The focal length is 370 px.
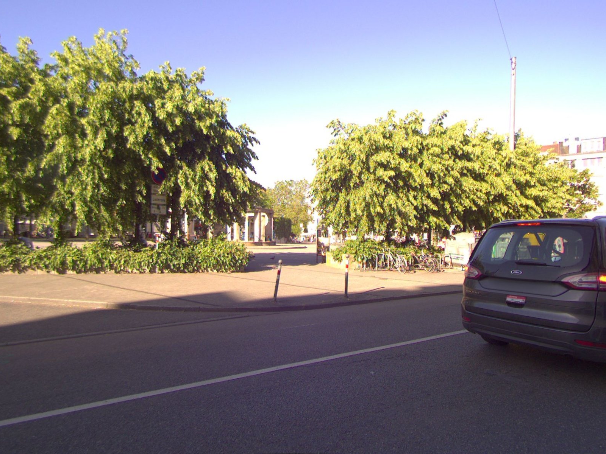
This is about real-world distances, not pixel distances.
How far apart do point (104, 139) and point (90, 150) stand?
907 mm

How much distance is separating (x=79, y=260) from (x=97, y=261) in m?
0.56

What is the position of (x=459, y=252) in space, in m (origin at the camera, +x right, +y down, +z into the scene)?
(2.03, 0.32, 4.86)

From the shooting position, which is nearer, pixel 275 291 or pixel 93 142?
pixel 275 291

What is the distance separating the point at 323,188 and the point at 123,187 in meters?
8.32

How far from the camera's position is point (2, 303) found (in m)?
7.89

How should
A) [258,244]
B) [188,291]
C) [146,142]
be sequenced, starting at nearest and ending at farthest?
1. [188,291]
2. [146,142]
3. [258,244]

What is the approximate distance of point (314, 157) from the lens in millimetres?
17705

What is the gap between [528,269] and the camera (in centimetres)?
401

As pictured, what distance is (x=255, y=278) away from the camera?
39.2 ft

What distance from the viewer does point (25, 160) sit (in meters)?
11.6

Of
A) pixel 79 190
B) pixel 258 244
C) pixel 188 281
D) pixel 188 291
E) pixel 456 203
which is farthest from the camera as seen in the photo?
pixel 258 244

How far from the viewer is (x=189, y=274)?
1271 cm

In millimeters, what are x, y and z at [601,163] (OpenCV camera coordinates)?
(52958, -10775, 67327)

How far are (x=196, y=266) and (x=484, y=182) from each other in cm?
1379

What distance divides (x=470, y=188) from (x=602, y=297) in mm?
14977

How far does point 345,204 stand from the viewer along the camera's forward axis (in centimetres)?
1713

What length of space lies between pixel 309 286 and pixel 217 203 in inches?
215

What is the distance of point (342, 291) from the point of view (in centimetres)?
992

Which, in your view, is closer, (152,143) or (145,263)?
(152,143)

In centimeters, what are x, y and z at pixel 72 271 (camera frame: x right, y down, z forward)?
(-782, 146, 1248)

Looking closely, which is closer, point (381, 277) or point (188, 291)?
point (188, 291)

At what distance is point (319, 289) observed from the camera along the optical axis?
1028cm
